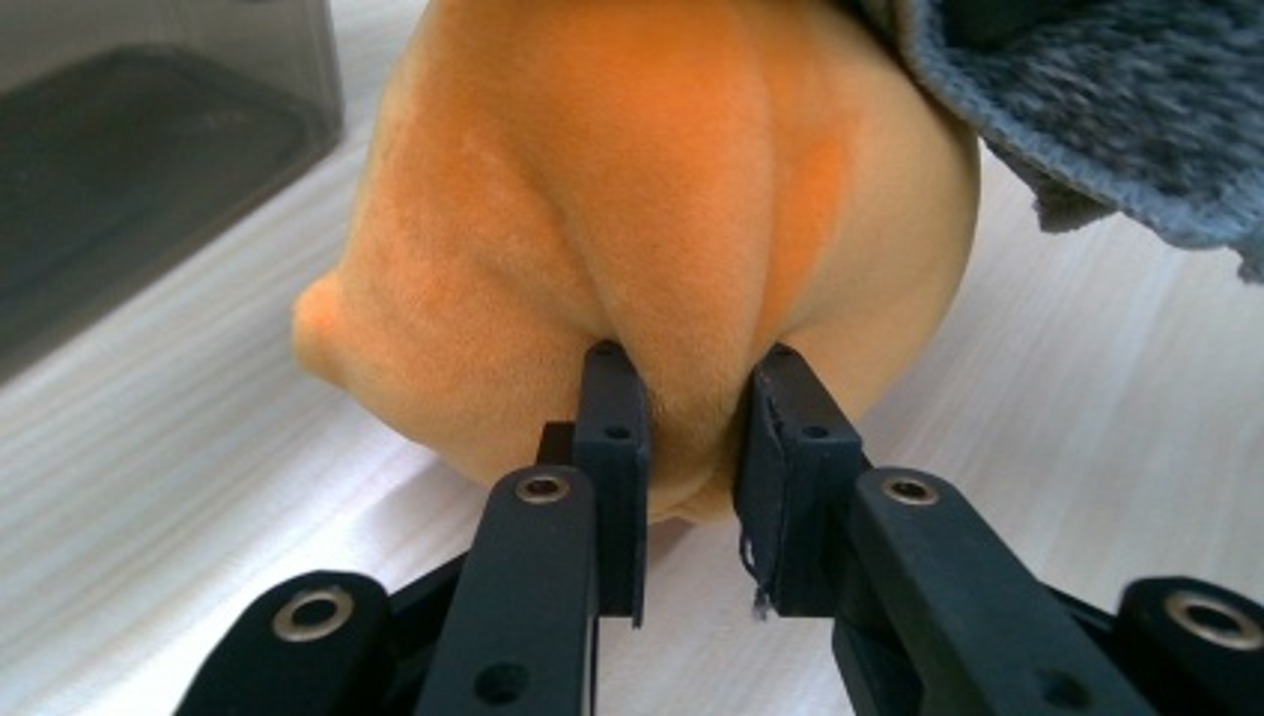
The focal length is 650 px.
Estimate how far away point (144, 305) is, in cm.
19.2
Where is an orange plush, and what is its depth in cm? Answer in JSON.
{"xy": [672, 174], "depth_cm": 7.7}
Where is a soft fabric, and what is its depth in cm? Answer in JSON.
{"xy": [1113, 96], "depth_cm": 8.9}
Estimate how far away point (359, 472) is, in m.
0.166
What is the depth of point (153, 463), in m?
0.162
